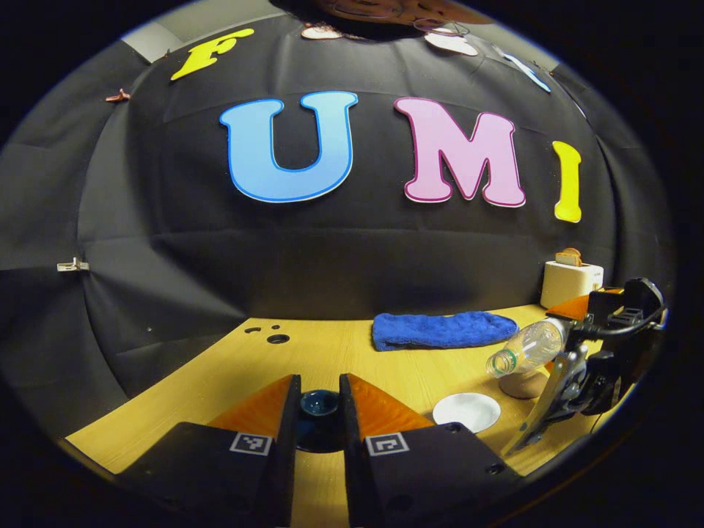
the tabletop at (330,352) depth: 45.6 centimeters
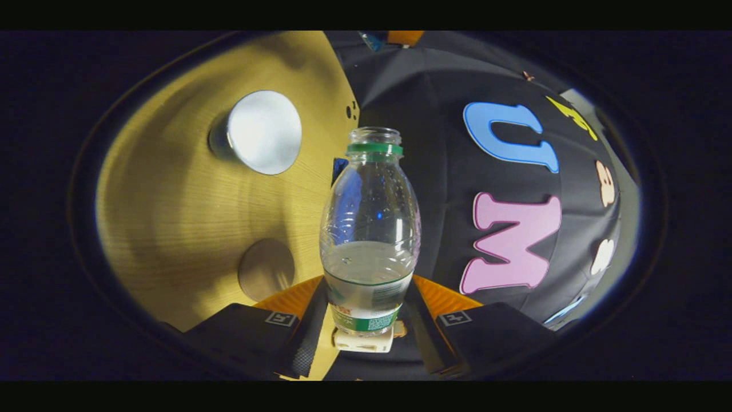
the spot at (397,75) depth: 35.9 centimeters
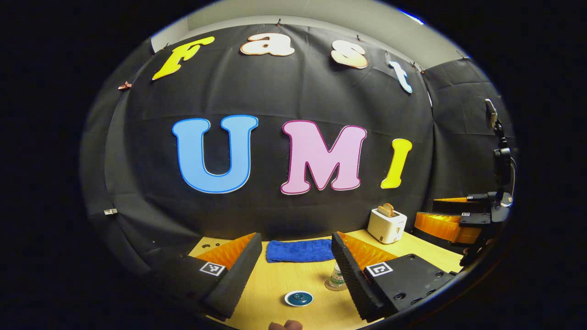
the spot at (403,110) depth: 54.4 centimeters
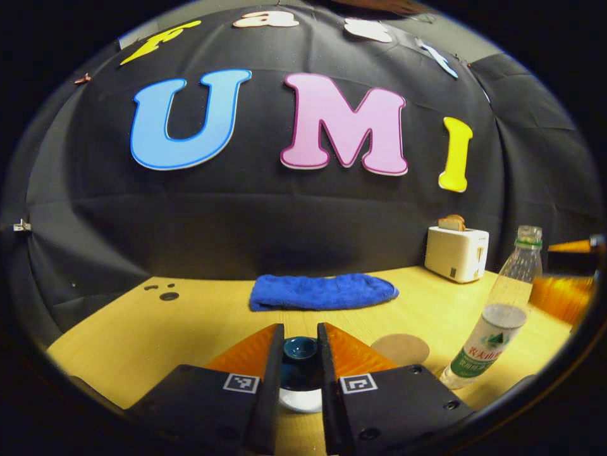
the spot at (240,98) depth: 36.6 centimeters
